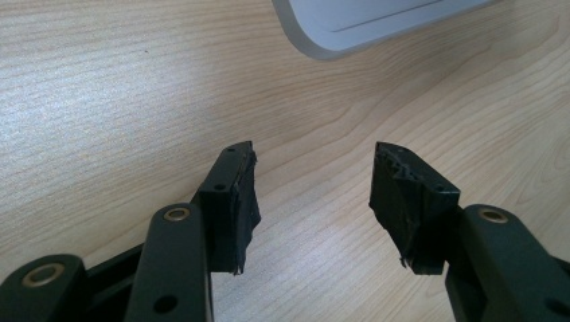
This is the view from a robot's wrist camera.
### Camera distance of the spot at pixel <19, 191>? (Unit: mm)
About 94 mm.

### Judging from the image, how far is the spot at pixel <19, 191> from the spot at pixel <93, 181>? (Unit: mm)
About 20 mm.

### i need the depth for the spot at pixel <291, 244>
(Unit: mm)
About 140 mm.

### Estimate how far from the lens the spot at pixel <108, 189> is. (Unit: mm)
About 106 mm.

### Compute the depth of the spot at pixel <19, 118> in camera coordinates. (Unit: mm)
About 95 mm.

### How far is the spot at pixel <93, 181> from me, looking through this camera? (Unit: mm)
About 104 mm.

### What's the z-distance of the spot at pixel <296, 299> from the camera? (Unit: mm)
About 141 mm.

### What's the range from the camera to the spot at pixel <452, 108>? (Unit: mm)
About 202 mm.

